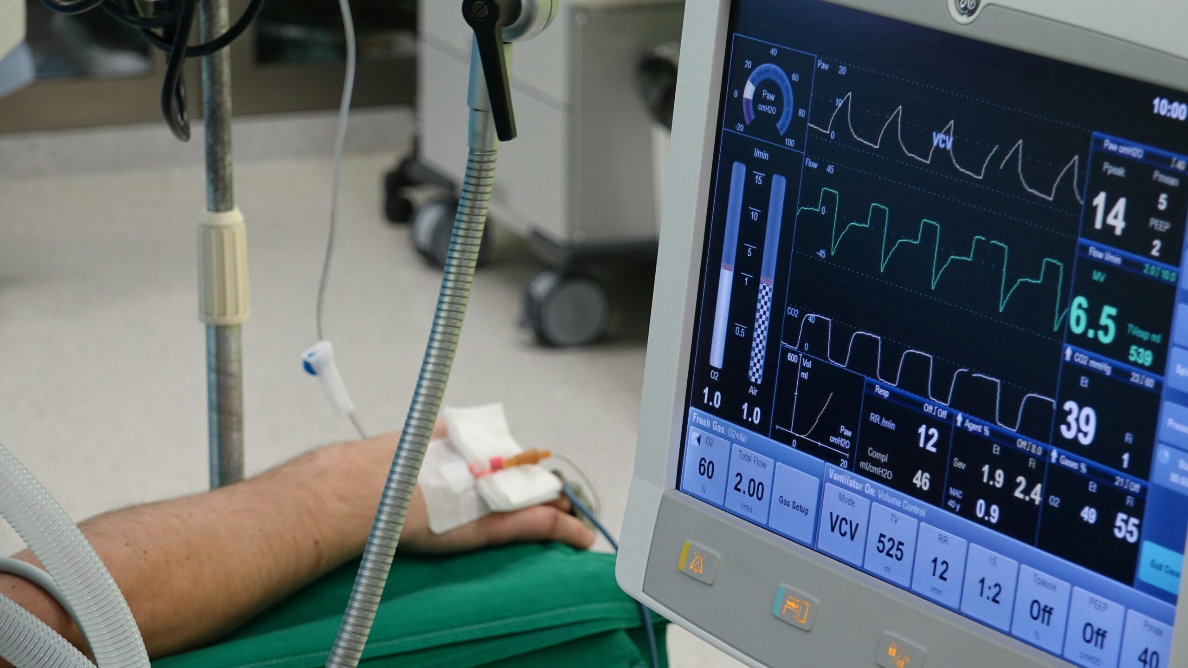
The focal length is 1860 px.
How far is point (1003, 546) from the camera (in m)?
0.971
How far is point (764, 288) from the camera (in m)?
1.043
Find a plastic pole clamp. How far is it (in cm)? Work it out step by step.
Location: (222, 268)
Opposite edges: (221, 212), (223, 326)
Span in pixels = sqrt((223 - 221)**2 + (326 - 212)**2) = 114 px
Real span ~ 9.0 cm
Depth = focal length * real span / span in pixels = 1860 * 9.0 / 114 = 146.8 cm
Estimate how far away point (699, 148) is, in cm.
105.1
